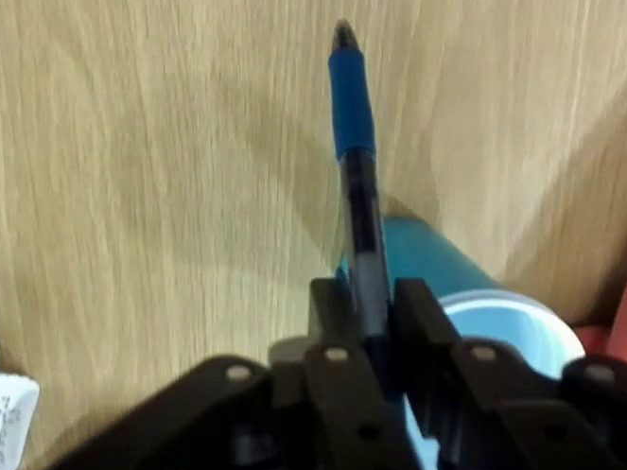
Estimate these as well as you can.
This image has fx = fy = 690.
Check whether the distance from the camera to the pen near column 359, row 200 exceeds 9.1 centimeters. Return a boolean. True
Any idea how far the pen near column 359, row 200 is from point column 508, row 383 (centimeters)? 6.9 centimeters
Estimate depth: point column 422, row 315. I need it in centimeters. 15.0 centimeters
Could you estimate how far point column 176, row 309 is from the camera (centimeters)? 38.5 centimeters
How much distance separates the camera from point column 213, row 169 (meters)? 0.358 meters
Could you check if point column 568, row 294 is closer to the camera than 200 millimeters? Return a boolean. False
